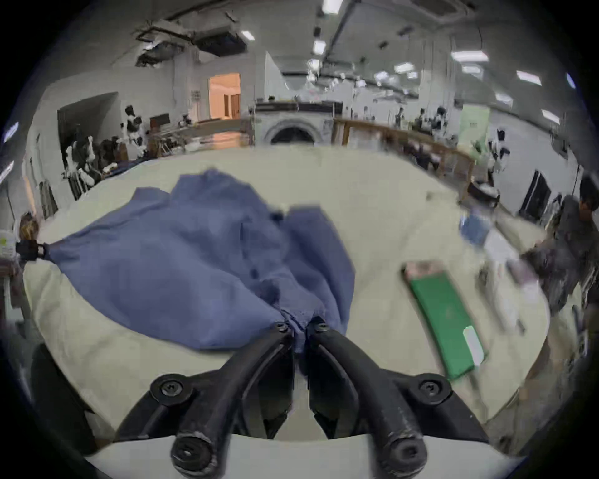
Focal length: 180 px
The surface at (289, 114) is how far from the camera? A rough figure will do. Answer in a sentence.
=> The distance from the camera to the surface at (289, 114) is 109 centimetres.
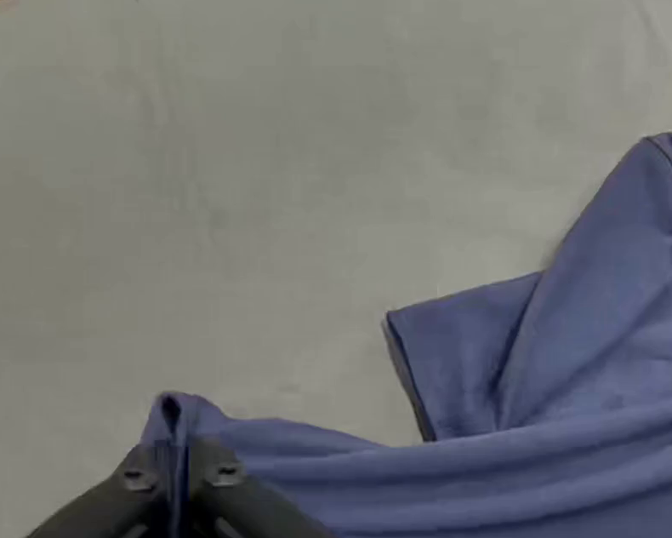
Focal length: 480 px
The surface at (80, 460) is how far from the camera? A rough figure will do. Answer in a sentence.
=> The distance from the camera to the surface at (80, 460) is 18 centimetres.
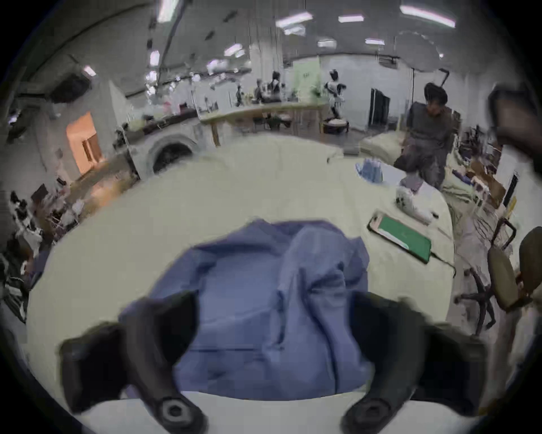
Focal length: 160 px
The surface at (352, 191) is how far from the camera? A rough figure will do. Answer in a sentence.
=> The distance from the camera to the surface at (352, 191) is 42 centimetres.
